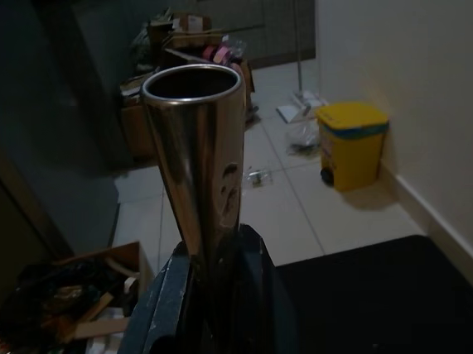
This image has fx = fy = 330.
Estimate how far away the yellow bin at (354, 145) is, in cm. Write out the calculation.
True size ≈ 21.7 cm
Edges: (321, 148), (382, 143)
Apparent size = √((382 - 321)² + (148 - 143)²) = 61 px
Depth = focal length · true size / apparent size = 330 · 21.7 / 61 = 117.4 cm
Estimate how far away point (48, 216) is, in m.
0.867
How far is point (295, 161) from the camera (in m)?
1.506
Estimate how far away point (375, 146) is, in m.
1.200
